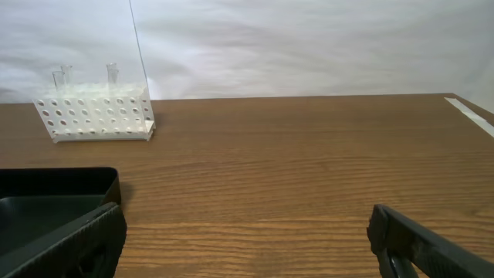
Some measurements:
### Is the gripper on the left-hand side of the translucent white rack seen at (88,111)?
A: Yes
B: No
B

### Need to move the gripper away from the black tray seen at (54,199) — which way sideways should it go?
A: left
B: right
B

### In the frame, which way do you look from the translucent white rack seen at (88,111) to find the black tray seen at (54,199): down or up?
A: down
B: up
A

